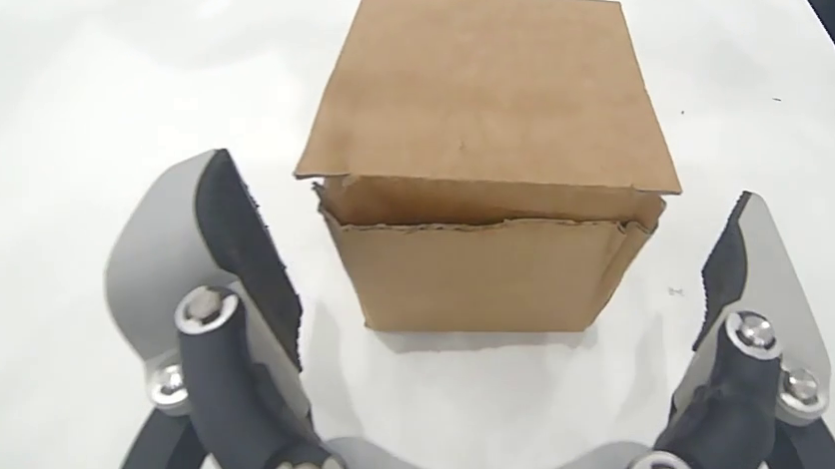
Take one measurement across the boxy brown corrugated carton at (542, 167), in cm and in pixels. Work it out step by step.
Real span: about 7.8 cm
Edge pixels: (303, 154), (676, 175)
Span in the image = sqrt((676 - 303)^2 + (175 - 154)^2) = 374 px
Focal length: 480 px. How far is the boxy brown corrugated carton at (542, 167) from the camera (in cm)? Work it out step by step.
Depth = focal length * real span / span in the image = 480 * 7.8 / 374 = 10.0 cm
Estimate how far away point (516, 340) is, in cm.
16.9
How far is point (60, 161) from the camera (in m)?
0.205
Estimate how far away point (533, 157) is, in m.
0.101
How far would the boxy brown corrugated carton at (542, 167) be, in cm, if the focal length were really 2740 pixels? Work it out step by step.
Depth = focal length * real span / span in the image = 2740 * 7.8 / 374 = 57.1 cm
